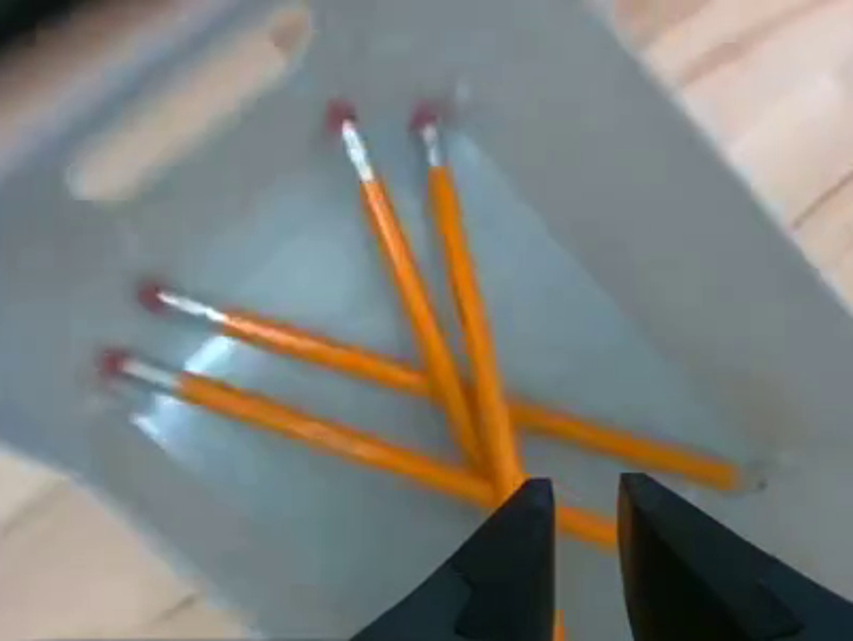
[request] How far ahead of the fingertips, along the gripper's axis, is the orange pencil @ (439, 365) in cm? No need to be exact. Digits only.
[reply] 9
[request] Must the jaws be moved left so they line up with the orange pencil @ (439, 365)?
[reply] Yes
